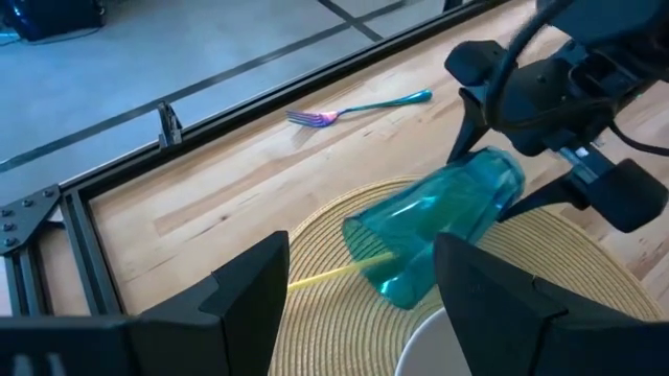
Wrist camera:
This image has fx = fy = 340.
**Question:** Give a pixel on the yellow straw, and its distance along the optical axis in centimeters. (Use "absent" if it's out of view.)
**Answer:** x=335, y=274, 33.1 cm

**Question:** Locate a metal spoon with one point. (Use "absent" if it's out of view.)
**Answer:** absent

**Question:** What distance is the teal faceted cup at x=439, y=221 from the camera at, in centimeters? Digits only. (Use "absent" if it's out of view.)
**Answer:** 27.9

